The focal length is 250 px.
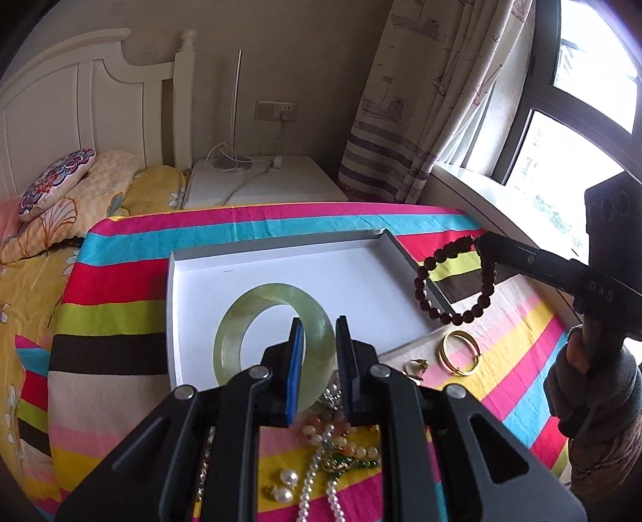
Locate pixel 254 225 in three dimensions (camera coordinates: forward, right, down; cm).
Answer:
(35.5, -9.8, -5.9)

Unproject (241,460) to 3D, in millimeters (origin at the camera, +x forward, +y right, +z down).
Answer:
(43, -19, 46)

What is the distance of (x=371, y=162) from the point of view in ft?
2.646

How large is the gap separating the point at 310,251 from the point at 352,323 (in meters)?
0.112

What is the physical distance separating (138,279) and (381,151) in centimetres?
81.1

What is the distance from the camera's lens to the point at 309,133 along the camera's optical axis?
0.993 m

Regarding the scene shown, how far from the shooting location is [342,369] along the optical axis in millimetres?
84

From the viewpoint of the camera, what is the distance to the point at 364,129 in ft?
2.528

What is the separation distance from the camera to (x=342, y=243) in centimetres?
33.7

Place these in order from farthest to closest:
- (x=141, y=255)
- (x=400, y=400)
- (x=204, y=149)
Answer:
1. (x=204, y=149)
2. (x=141, y=255)
3. (x=400, y=400)

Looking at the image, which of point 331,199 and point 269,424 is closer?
point 269,424

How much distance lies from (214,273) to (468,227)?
21.35 inches

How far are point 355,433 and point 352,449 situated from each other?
0.022m

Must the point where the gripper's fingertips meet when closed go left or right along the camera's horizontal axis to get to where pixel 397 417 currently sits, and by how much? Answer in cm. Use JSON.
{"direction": "right", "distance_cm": 2.2}

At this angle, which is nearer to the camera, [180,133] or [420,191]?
[420,191]

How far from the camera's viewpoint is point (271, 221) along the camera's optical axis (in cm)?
36.9

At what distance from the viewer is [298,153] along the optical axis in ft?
3.413

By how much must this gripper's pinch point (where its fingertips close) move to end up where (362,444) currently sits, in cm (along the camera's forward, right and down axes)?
(3.3, 3.5, 11.4)

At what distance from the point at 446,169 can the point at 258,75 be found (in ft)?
2.545

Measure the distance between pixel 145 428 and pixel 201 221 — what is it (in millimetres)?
340

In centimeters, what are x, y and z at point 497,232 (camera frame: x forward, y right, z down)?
(49.5, 43.9, -7.9)

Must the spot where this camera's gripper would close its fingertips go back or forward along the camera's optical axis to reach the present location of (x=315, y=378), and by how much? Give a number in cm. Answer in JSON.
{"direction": "back", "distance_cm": 2.6}

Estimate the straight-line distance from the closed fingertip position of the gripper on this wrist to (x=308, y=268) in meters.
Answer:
0.177

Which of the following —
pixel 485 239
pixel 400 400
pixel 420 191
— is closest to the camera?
pixel 400 400

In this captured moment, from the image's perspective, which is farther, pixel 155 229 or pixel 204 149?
pixel 204 149

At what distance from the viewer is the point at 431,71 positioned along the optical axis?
1.817ft

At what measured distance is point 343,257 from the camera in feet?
1.094
